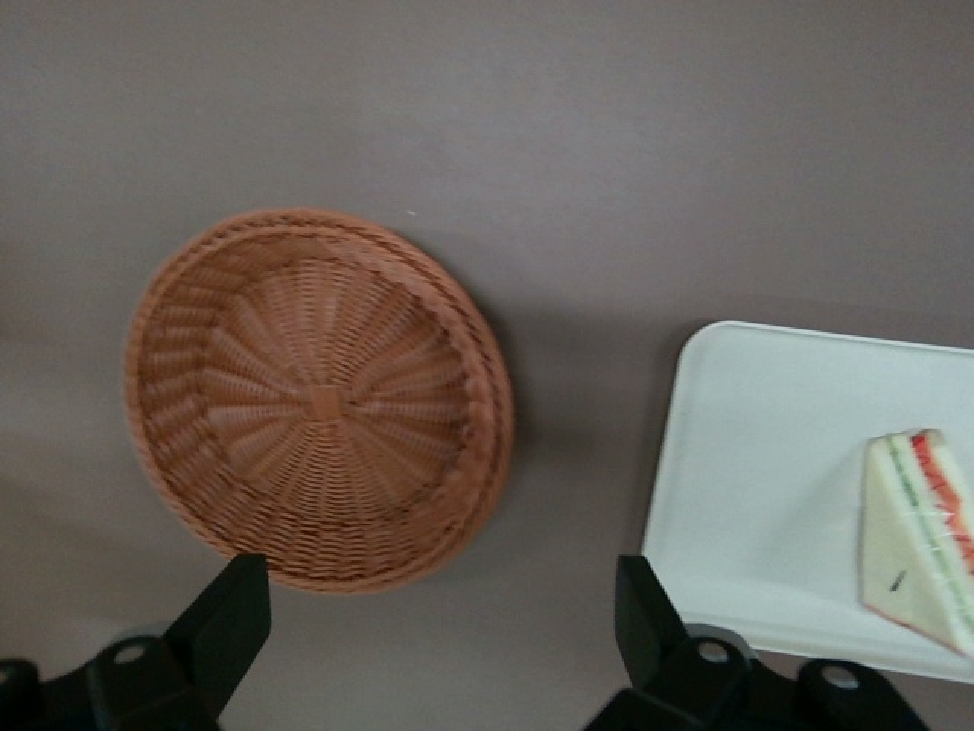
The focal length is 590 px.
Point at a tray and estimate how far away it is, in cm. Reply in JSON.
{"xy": [761, 459], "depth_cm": 45.0}
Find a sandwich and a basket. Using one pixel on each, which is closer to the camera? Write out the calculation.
Sandwich: at (916, 533), depth ≈ 39.3 cm
Basket: at (321, 399), depth ≈ 46.6 cm
Comparison: 39.3 < 46.6
Closer: sandwich
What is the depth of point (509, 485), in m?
0.479
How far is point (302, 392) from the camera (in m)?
0.467
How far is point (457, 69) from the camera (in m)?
0.406
